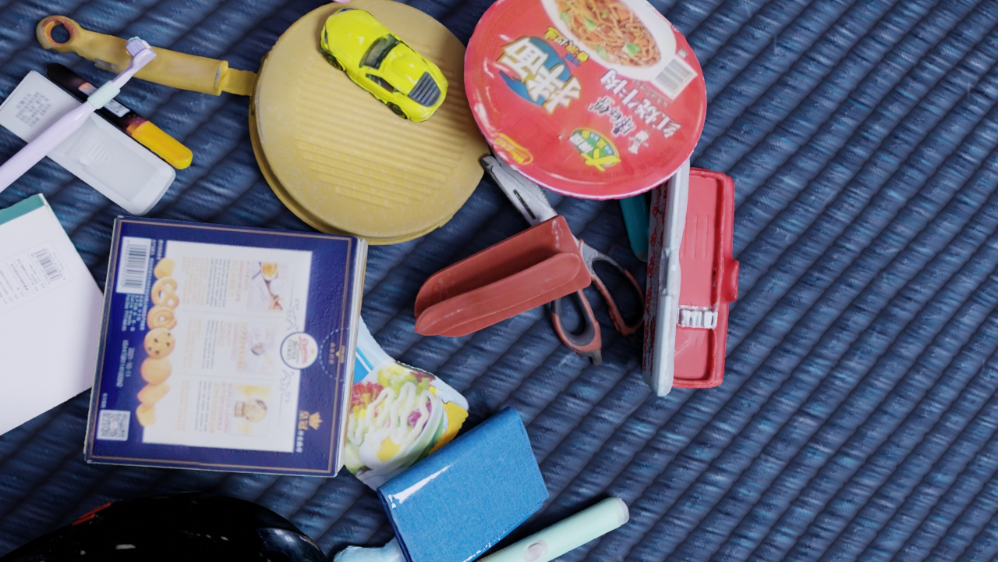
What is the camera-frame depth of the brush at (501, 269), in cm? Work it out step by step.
Edges: (414, 315), (578, 249)
Real size across the line of sight ≈ 14.3 cm
Apparent size = √((578 − 414)² + (315 − 249)²) = 177 px
Focal length ≈ 720 px
Distance = focal length × real size ÷ apparent size = 720 × 14.3 ÷ 177 = 58.2 cm
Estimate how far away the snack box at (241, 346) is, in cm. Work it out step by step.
Edges: (100, 339), (354, 362)
Real size across the line of sight ≈ 19.2 cm
Apparent size = √((354 − 100)² + (362 − 339)²) = 255 px
Distance = focal length × real size ÷ apparent size = 720 × 19.2 ÷ 255 = 54.2 cm
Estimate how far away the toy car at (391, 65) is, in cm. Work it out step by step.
Edges: (326, 20), (439, 108)
Real size across the line of sight ≈ 11.0 cm
Apparent size = √((439 − 326)² + (108 − 20)²) = 143 px
Distance = focal length × real size ÷ apparent size = 720 × 11.0 ÷ 143 = 55.4 cm
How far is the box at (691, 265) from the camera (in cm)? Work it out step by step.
Edges: (698, 168), (686, 388)
Real size across the line of sight ≈ 19.3 cm
Apparent size = √((698 − 686)² + (388 − 168)²) = 220 px
Distance = focal length × real size ÷ apparent size = 720 × 19.3 ÷ 220 = 63.2 cm
